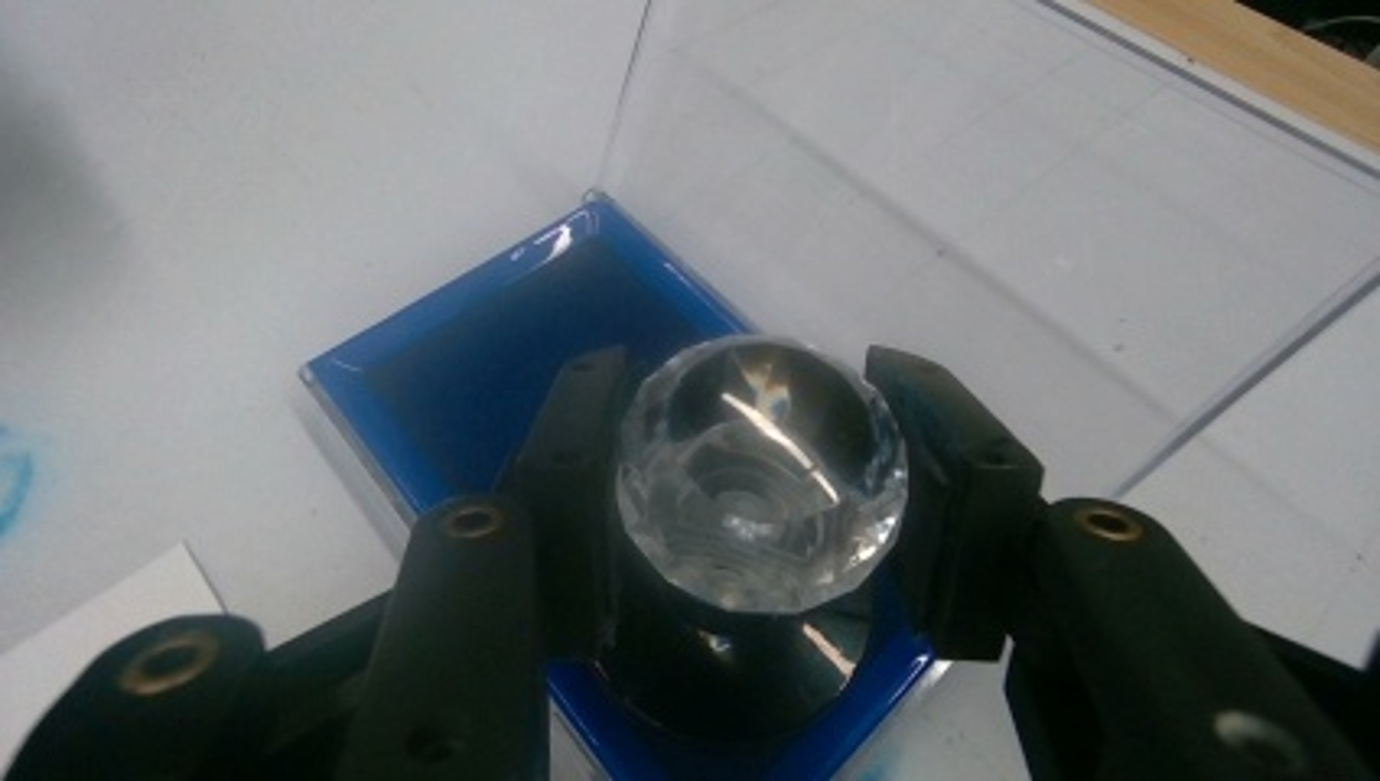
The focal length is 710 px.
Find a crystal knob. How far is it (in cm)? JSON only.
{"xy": [759, 437], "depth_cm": 8.7}
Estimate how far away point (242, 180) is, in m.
0.206
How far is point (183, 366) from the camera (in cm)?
17.2
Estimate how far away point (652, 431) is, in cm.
8.7
